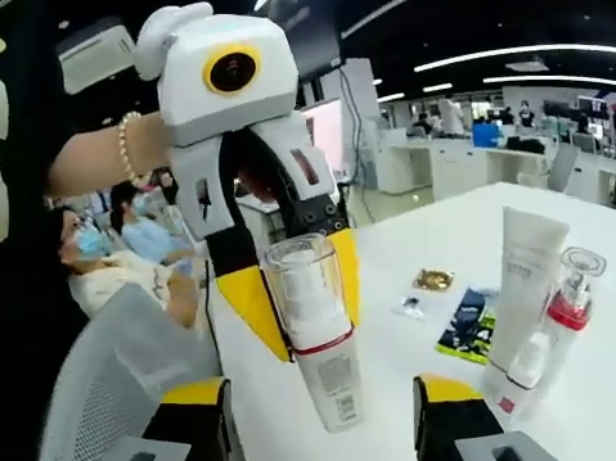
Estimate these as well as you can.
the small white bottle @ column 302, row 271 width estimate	2.6 cm.
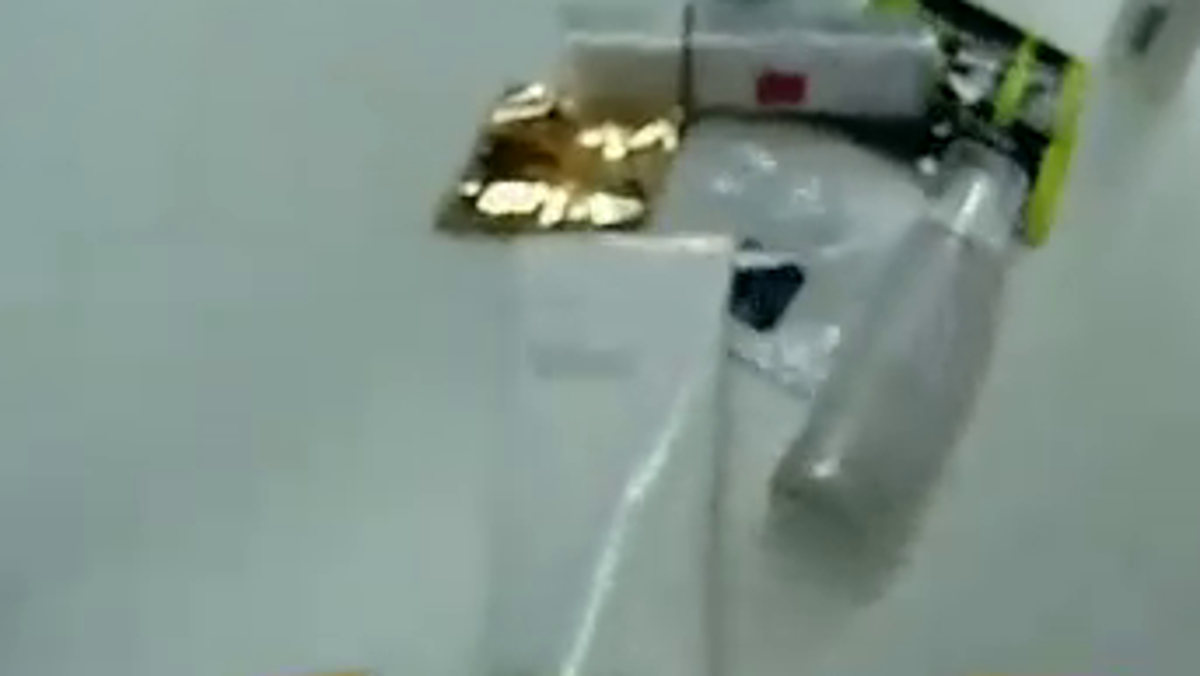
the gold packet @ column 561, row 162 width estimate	6.4 cm.
